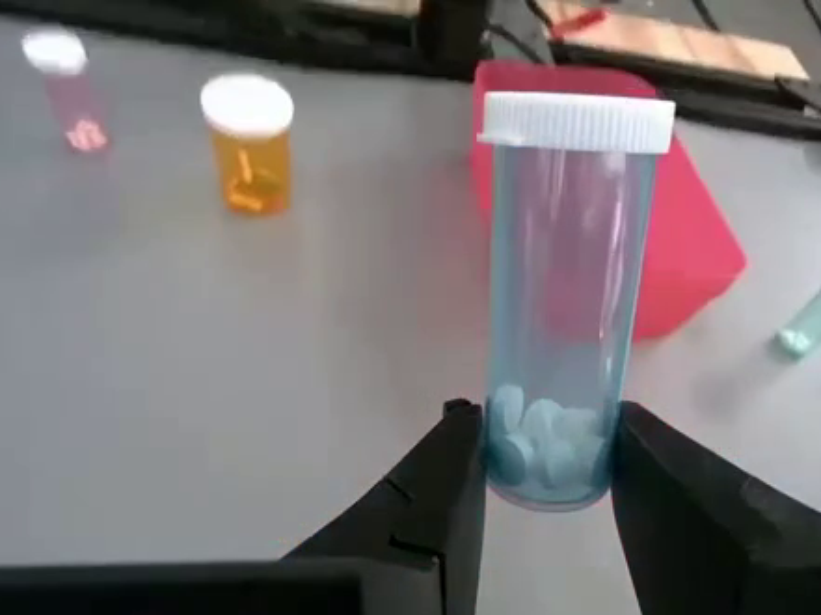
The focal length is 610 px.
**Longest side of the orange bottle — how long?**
around 76 millimetres

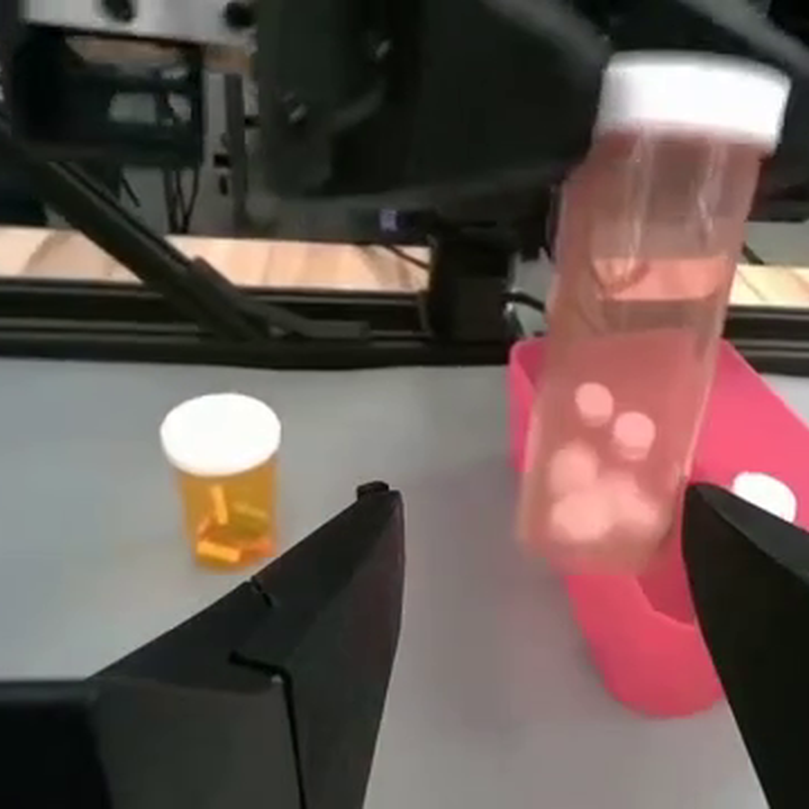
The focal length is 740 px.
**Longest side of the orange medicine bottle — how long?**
around 76 millimetres

